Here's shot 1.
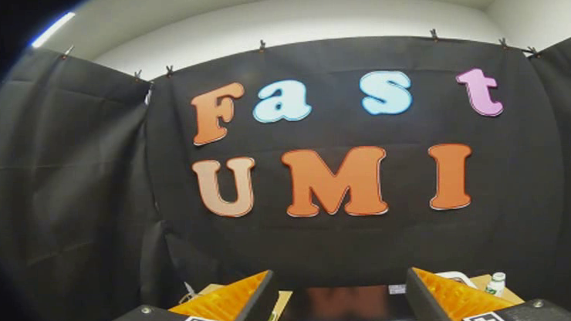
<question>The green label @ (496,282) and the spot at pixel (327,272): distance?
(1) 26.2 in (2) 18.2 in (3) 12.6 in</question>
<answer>1</answer>
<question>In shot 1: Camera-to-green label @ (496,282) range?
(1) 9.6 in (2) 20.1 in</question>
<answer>2</answer>
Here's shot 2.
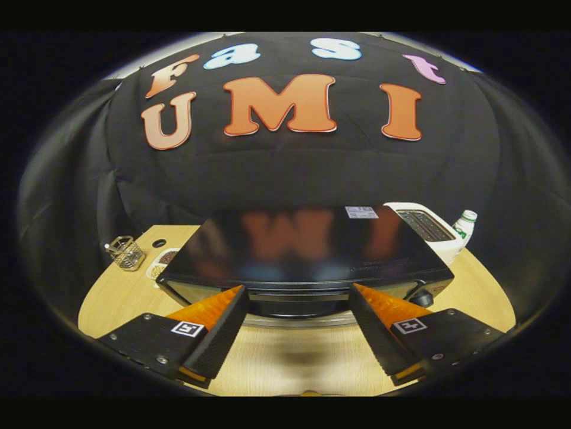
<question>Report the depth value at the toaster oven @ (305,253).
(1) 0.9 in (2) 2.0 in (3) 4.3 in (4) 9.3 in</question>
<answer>4</answer>
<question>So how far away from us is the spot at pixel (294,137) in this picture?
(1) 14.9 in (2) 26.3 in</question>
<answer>2</answer>
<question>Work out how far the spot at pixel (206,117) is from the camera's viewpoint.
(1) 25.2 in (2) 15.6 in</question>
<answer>1</answer>
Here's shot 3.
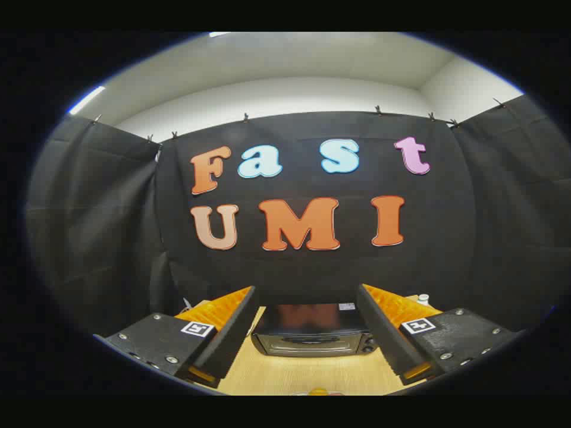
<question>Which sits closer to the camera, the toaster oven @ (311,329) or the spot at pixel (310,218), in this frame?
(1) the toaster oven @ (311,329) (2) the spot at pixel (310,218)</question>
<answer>1</answer>
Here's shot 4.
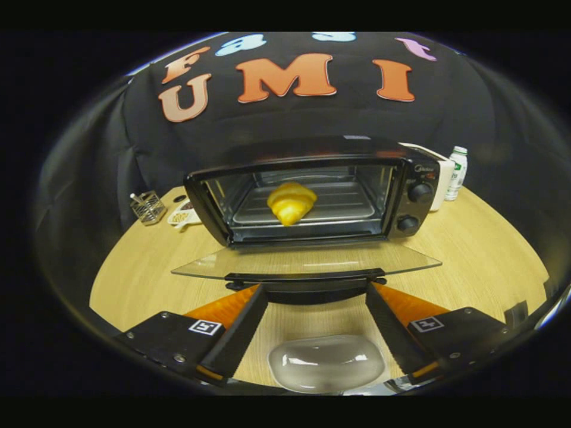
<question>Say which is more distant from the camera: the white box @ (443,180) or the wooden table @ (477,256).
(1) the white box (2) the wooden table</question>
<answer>1</answer>
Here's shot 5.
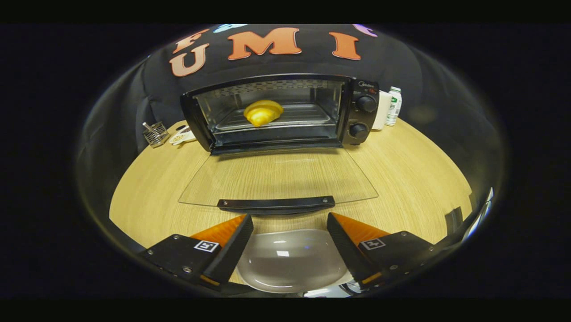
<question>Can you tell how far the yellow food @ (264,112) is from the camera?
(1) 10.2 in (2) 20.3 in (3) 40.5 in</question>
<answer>1</answer>
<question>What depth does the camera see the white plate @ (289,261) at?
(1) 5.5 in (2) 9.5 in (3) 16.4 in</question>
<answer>1</answer>
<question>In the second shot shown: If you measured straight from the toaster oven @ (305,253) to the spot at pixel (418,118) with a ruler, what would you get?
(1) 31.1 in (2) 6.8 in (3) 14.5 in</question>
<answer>1</answer>
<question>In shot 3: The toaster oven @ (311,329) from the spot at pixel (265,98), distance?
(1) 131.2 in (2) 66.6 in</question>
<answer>2</answer>
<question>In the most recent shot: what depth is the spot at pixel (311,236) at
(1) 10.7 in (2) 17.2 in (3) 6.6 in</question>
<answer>3</answer>
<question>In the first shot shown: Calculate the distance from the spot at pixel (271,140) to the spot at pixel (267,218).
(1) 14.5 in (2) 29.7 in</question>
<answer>1</answer>
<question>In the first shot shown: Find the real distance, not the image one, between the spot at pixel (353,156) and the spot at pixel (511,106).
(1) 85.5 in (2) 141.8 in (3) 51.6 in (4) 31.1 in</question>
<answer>4</answer>
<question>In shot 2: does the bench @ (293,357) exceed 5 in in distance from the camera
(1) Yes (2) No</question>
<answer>1</answer>
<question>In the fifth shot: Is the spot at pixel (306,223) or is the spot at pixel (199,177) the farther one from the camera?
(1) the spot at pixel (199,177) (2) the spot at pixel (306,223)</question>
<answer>1</answer>
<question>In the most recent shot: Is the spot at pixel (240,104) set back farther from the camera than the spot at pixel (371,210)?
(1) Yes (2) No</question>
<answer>1</answer>
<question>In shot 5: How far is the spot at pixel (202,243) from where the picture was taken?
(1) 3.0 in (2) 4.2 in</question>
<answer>1</answer>
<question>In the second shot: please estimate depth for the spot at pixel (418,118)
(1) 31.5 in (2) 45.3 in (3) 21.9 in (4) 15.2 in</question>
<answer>3</answer>
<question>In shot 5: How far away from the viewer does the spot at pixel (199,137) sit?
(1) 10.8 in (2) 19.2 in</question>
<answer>1</answer>
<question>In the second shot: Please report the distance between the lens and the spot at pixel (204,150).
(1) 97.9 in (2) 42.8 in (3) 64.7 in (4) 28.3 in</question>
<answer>4</answer>
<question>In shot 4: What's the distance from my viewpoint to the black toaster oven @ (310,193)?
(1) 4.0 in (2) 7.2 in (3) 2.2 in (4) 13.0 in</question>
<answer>4</answer>
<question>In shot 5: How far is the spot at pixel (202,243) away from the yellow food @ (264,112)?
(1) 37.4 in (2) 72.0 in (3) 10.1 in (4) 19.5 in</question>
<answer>3</answer>
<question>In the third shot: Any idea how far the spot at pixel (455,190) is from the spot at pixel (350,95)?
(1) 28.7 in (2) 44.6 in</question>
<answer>2</answer>
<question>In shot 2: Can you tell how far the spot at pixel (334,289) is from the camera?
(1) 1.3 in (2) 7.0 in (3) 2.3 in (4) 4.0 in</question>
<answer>2</answer>
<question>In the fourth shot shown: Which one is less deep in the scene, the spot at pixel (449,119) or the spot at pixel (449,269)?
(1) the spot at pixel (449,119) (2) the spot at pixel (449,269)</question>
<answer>2</answer>
